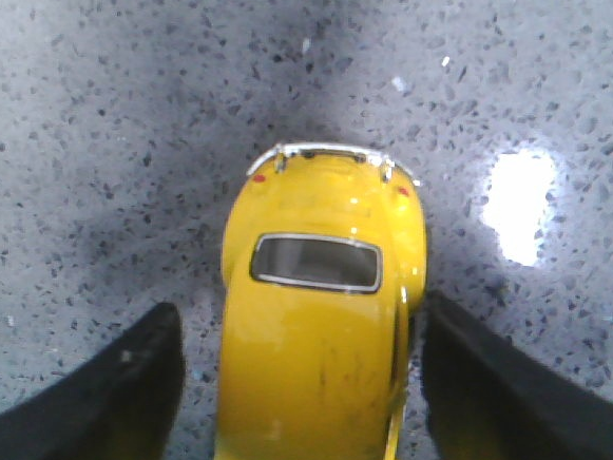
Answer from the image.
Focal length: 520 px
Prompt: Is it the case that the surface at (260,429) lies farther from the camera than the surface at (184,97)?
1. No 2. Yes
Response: 1

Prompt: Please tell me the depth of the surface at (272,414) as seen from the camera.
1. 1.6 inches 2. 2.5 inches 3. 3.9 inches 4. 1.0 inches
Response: 3

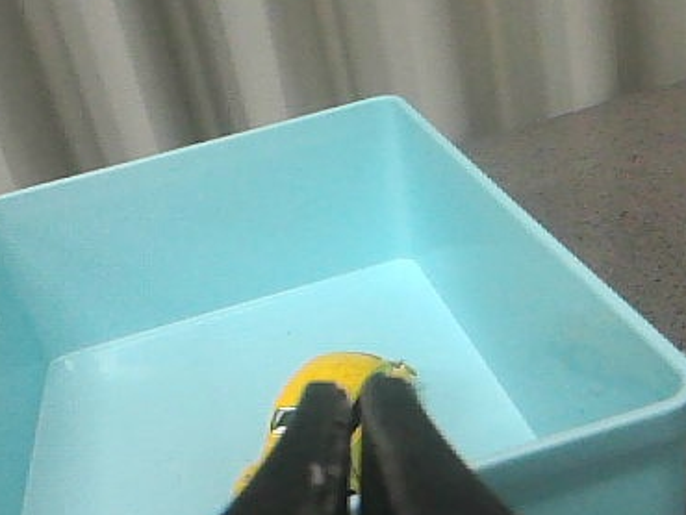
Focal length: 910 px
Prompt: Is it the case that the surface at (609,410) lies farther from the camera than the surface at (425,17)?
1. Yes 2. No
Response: 2

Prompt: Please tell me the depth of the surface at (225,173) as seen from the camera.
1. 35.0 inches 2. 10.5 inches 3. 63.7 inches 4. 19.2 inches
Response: 4

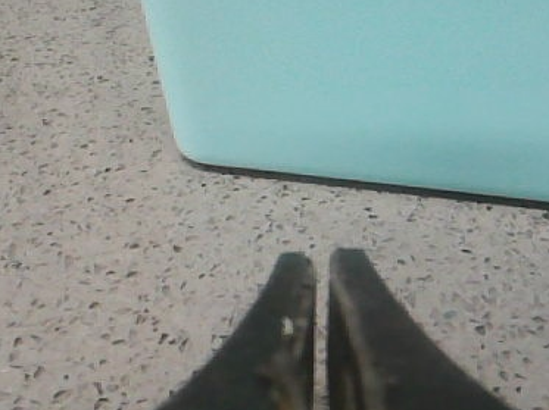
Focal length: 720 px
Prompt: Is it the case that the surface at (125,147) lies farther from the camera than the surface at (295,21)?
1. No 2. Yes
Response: 2

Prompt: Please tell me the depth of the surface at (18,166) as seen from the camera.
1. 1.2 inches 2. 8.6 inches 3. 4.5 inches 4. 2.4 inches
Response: 2

